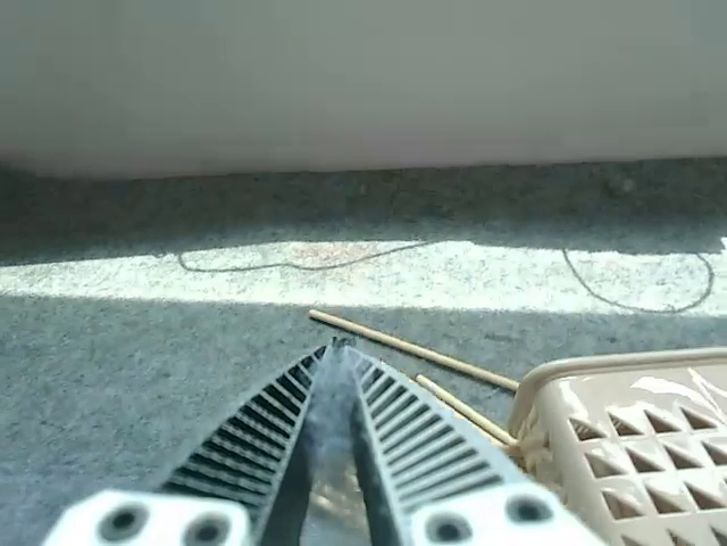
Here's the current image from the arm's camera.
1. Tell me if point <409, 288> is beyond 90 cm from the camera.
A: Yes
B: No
B
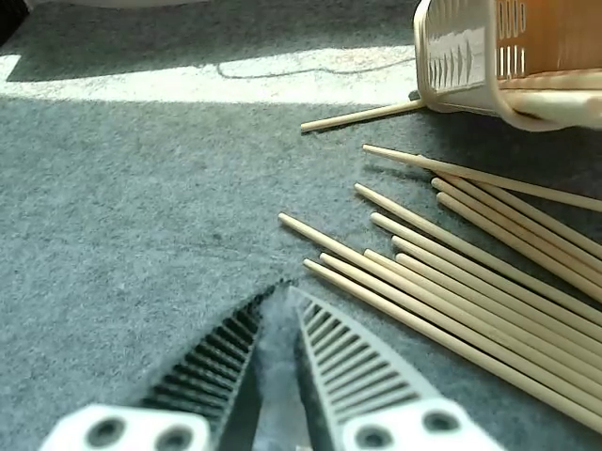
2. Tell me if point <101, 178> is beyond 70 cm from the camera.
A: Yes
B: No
B
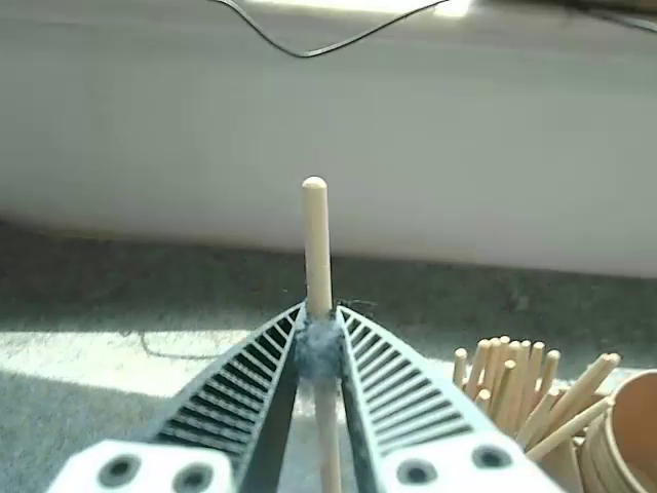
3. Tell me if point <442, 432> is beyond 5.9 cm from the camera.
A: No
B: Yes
B
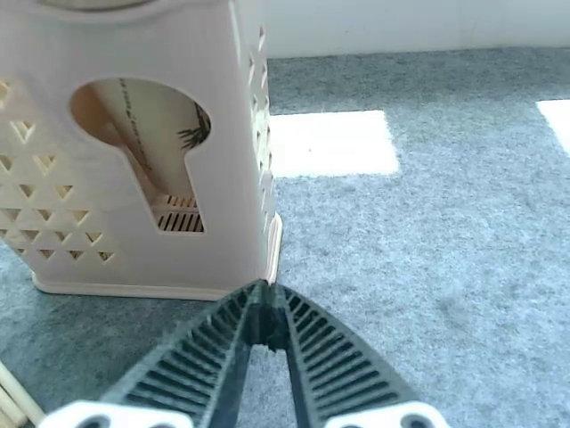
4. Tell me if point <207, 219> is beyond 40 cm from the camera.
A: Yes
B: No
B
